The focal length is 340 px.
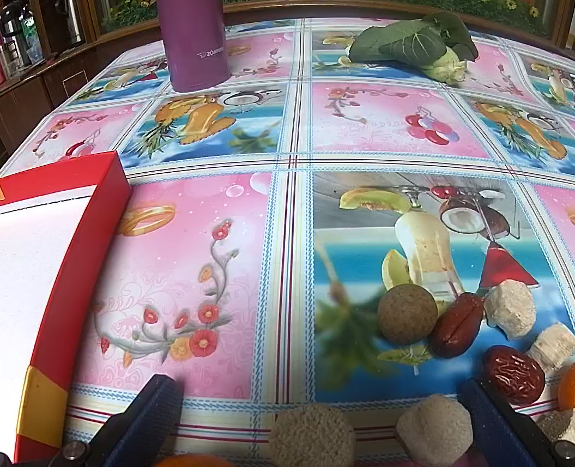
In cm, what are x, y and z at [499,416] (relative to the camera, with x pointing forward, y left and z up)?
(6.9, -5.8, -4.9)

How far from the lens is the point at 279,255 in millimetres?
147

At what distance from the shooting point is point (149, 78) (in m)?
0.349

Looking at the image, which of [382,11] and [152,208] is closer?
[152,208]

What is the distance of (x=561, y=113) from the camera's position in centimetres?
27.9

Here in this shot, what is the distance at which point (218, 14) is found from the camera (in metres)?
0.265

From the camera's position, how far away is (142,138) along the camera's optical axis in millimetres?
240

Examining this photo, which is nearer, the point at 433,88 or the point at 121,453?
the point at 121,453

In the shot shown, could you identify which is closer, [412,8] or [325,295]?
[325,295]

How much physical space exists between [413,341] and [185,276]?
0.322 feet

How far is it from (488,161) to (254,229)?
0.159m

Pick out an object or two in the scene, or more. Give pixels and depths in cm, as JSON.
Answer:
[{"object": "brown ball", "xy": [407, 313], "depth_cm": 10.4}, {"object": "leafy green vegetable", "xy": [410, 43], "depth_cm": 28.9}]

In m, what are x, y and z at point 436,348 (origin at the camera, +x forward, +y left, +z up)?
(0.104, -0.052, -0.039)

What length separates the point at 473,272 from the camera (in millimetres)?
133

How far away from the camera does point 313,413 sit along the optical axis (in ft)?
0.284

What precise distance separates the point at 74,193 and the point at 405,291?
19.2 cm

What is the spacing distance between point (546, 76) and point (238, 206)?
45.5 centimetres

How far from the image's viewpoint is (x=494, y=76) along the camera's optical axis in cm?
32.5
